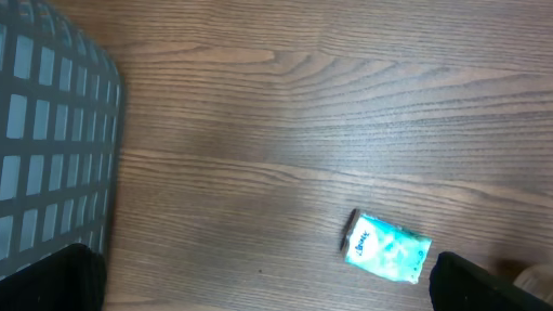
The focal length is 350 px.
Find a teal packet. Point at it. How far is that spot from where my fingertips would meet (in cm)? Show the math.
Where the fingertips would meet: at (261, 266), depth ~ 9.5 cm
Teal packet: at (386, 247), depth ~ 34.2 cm
Ahead = object depth - fingertip depth = 34.2 - 9.5 = 24.7 cm
Right of the fingertips ~ 12.0 cm
Down from the fingertips ~ 6.9 cm
Distance = sqrt(ahead**2 + right**2 + down**2) = sqrt(24.7**2 + 12.0**2 + 6.9**2) = 28.3 cm
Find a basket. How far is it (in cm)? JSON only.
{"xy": [14, 108], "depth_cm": 20.7}
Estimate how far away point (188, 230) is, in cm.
38.8
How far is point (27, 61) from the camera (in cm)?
21.4
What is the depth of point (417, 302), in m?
0.366
